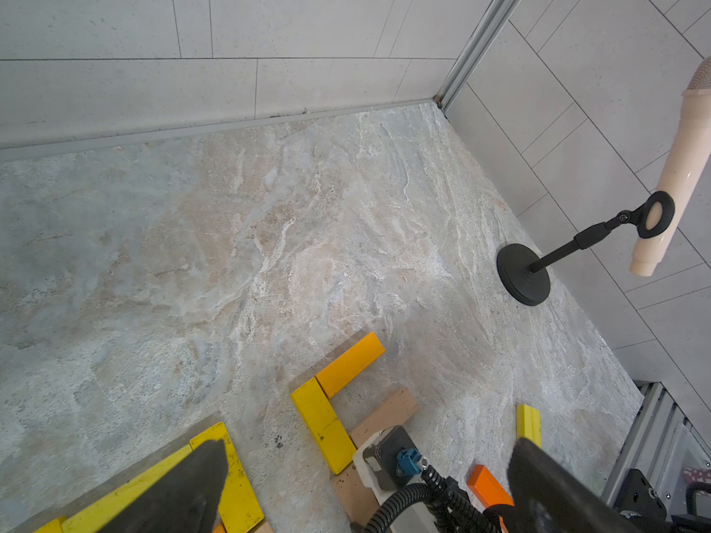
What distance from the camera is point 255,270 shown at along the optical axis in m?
0.365

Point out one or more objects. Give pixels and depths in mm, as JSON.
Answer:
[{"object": "cream microphone", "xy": [687, 161], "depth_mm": 325}, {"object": "black round-footed stand", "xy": [522, 274], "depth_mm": 519}]

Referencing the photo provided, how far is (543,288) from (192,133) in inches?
23.71

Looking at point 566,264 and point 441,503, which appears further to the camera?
point 566,264

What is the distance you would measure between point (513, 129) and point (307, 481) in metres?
0.690

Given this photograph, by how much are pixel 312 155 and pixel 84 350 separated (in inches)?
13.92

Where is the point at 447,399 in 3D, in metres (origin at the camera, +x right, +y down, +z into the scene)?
(0.122, 0.166, 0.382)

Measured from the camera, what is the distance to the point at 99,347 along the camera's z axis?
0.281 metres

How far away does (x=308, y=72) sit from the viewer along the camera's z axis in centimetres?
47.9

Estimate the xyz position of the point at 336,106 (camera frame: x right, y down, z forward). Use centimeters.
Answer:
(-3.4, -27.5, 56.4)

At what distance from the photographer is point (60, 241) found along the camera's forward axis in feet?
1.007

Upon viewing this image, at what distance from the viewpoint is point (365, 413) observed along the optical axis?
0.340m

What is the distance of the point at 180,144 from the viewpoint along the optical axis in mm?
401

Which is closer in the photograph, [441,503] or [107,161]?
[441,503]

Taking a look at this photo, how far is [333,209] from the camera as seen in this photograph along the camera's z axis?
447 millimetres

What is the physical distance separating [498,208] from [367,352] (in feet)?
1.390

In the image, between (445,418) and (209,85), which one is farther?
(209,85)

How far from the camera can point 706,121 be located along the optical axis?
305 millimetres
